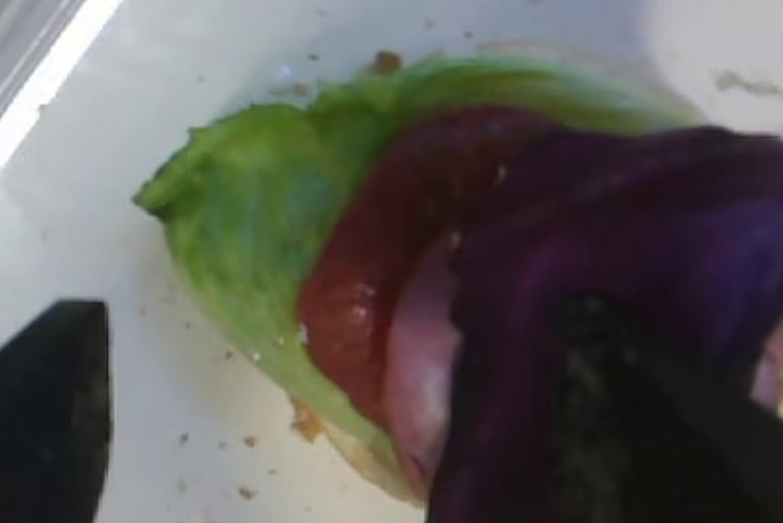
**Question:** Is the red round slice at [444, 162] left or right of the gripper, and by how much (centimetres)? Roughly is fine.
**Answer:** 2 cm right.

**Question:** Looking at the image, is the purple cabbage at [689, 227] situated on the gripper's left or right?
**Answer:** Right.

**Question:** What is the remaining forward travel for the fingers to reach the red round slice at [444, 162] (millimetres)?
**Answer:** 43 mm.

